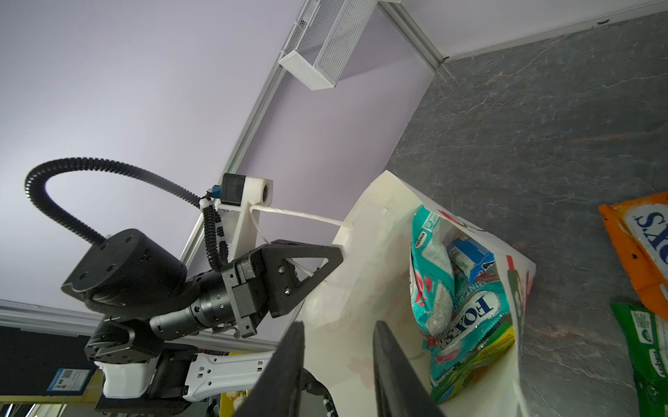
Distance from the jaw tips to the teal packet at 432,281 along the approach axis? Roughly is fine. 13 centimetres
From the jaws, how far left or right is the teal packet at 432,281? Roughly is fine. right 11 centimetres
